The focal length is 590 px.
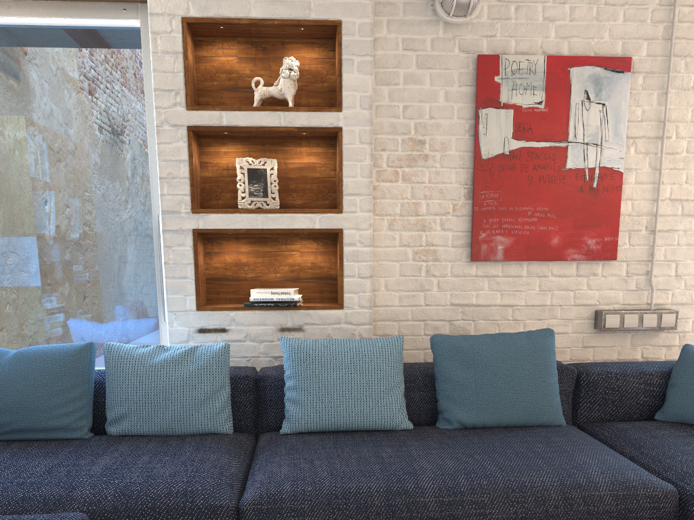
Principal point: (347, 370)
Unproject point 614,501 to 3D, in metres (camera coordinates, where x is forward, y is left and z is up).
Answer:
(1.89, -0.85, -0.42)

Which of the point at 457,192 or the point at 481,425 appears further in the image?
the point at 457,192

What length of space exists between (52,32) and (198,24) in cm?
75

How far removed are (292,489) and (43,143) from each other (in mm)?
2162

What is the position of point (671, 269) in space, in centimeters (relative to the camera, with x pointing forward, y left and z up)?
(304, -167, 52)

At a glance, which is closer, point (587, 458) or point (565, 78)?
point (587, 458)

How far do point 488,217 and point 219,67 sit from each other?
1.45m

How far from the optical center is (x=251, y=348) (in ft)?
9.15

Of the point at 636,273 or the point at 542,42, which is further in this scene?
the point at 636,273

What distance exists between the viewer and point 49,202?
9.41 feet

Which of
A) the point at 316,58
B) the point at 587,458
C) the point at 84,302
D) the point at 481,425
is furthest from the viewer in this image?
the point at 84,302

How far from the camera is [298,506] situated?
1.83 metres

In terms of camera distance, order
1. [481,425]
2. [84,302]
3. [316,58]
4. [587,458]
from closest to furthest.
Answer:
[587,458], [481,425], [316,58], [84,302]

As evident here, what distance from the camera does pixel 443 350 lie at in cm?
248

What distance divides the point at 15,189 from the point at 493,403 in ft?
8.05

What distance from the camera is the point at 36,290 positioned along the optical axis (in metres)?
2.94

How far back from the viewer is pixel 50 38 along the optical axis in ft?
9.00

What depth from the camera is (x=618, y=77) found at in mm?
2815

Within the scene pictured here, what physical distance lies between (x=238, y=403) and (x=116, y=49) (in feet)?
5.81

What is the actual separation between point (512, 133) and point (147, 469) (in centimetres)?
224

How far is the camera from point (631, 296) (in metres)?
3.05

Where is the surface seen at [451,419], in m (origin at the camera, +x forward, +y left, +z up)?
(2.44, -0.43, -0.20)

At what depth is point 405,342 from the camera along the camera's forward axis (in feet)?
9.88
